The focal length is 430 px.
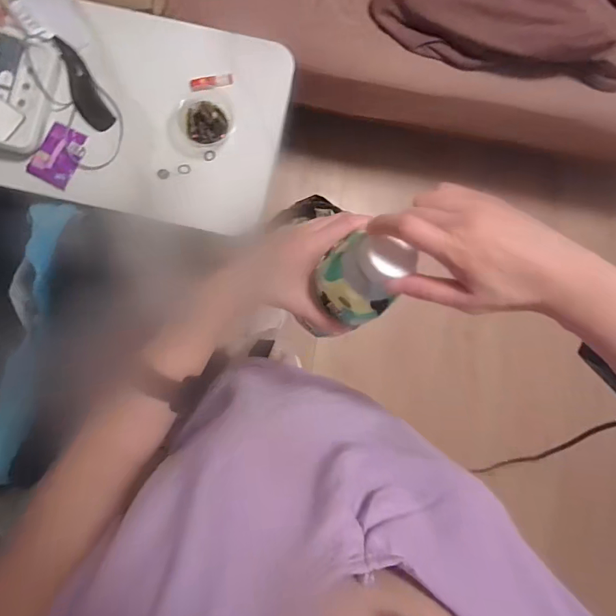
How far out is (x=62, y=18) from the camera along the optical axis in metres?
0.707

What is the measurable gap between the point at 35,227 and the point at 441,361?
112.5 cm

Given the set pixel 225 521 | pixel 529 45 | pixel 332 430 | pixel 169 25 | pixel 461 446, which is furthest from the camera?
pixel 461 446

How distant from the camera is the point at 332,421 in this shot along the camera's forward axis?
0.376m

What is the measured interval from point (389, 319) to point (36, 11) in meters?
1.160

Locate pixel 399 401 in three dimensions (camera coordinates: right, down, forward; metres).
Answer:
(0.255, 0.254, 1.364)

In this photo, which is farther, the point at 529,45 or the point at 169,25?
the point at 529,45

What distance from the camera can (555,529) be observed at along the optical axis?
1.497 meters

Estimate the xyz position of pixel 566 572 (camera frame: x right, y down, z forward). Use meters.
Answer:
(0.735, 0.744, 1.501)

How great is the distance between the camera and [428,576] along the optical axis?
242 millimetres

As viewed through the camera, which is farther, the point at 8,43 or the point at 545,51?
the point at 545,51

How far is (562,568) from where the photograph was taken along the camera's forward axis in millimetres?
1505

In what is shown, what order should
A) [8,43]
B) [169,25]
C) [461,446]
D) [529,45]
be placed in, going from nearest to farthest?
[8,43] → [169,25] → [529,45] → [461,446]

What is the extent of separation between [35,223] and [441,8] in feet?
2.969

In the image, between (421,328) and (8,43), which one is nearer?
(8,43)

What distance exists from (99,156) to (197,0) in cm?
40.3

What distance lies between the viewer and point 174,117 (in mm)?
751

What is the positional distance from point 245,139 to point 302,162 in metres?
0.573

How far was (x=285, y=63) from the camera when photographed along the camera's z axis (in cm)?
76.4

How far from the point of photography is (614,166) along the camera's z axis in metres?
1.324

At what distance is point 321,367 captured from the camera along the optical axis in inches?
52.28

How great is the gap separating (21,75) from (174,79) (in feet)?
0.882

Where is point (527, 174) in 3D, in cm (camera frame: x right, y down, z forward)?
(71.5, -46.0, 147.5)
